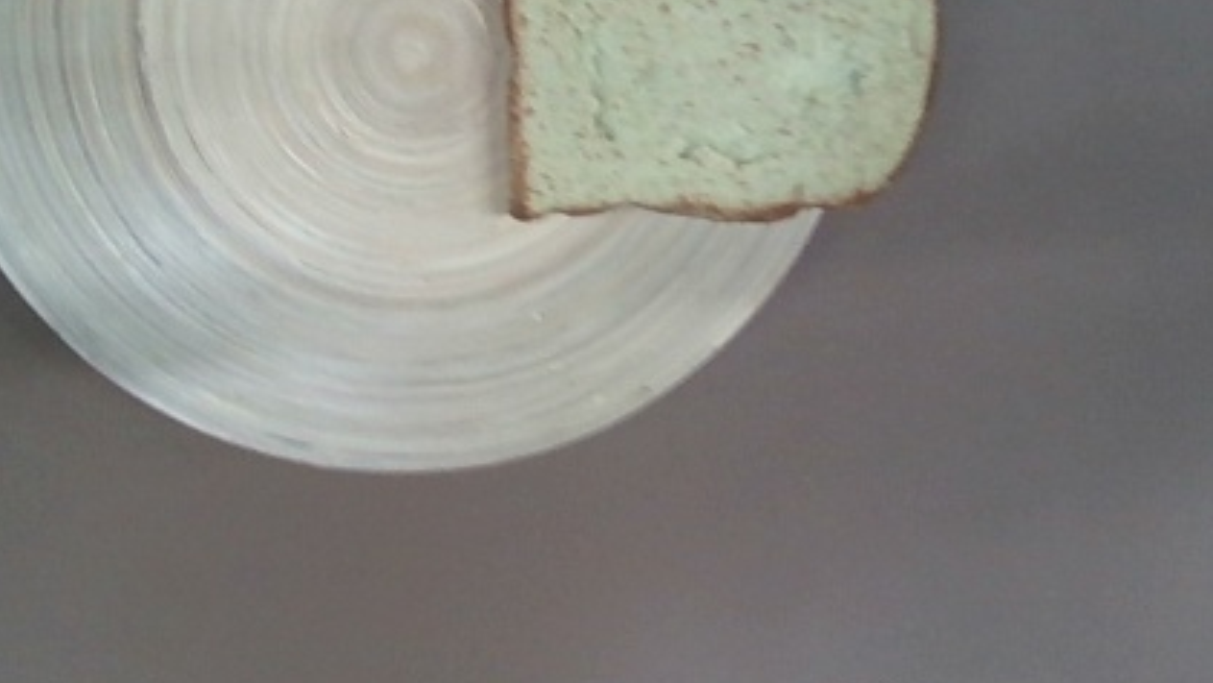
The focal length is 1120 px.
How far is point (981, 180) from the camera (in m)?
0.464
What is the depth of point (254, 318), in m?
0.403
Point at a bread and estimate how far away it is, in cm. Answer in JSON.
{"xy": [721, 50], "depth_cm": 37.1}
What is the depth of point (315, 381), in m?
0.413
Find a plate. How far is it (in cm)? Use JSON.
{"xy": [306, 139], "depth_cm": 39.4}
